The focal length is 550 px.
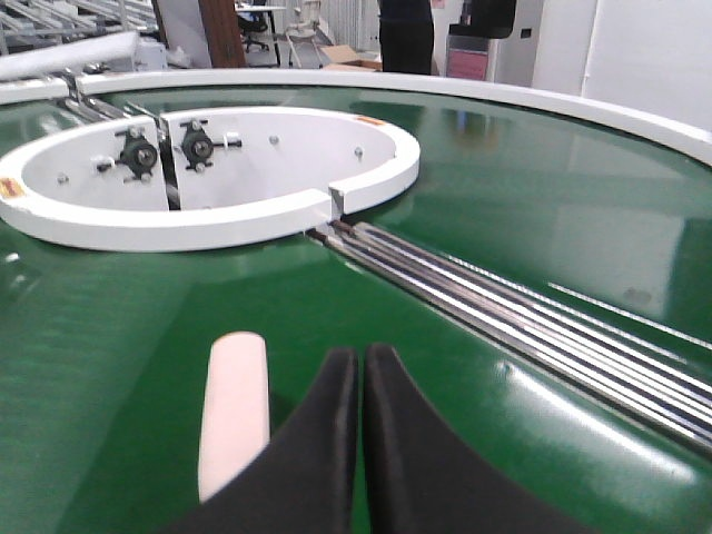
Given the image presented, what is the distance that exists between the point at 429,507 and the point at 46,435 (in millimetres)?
399

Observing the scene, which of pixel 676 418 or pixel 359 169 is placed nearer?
pixel 676 418

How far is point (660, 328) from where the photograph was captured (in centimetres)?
50.5

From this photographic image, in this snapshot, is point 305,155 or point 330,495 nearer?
point 330,495

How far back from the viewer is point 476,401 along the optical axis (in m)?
0.416

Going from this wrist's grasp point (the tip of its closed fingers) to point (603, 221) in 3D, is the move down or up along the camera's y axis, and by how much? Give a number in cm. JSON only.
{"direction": "up", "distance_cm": 6.5}

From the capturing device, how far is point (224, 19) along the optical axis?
77.81 inches

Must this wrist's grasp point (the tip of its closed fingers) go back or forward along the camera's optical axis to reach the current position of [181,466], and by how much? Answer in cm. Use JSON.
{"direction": "forward", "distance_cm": 23.8}

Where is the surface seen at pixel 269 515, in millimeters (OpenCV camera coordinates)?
(-10, 30, 61)

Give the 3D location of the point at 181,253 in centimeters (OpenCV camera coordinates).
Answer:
(-19.7, 0.6, 62.4)

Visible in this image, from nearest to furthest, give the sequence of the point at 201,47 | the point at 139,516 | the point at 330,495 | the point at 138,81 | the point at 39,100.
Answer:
1. the point at 330,495
2. the point at 139,516
3. the point at 39,100
4. the point at 138,81
5. the point at 201,47

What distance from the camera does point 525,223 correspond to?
28.62 inches

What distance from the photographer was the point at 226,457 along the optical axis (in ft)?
0.964

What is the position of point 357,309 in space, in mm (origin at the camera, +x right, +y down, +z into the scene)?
(2, 60, 529)

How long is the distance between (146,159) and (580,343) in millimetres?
841

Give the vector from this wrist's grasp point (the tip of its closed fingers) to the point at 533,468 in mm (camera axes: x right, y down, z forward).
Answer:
(115, 113, 238)

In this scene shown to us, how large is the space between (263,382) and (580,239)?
0.483 m

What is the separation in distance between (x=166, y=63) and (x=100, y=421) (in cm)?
190.6

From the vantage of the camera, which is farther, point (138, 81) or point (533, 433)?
point (138, 81)

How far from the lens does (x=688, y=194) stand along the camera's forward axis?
0.830 metres

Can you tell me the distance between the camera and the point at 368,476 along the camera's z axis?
4.29 inches

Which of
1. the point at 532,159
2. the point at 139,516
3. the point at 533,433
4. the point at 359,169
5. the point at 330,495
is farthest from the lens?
the point at 359,169

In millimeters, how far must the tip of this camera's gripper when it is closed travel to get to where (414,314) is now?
410

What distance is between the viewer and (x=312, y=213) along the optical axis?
0.679m

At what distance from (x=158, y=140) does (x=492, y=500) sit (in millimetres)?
1100

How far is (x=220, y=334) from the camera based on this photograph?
19.31 inches

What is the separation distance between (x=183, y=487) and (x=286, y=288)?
0.813ft
